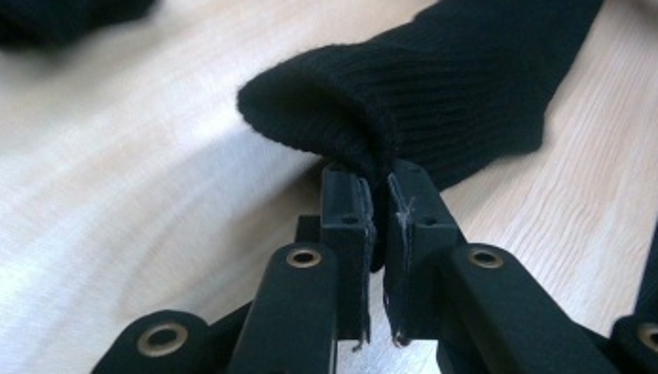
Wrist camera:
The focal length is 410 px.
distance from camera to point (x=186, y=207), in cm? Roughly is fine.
13
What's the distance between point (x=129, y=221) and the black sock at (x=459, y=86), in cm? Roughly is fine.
11
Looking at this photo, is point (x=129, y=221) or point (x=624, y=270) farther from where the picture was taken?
point (x=624, y=270)
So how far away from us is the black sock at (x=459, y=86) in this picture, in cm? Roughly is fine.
13
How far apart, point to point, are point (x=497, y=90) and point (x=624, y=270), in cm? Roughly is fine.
9
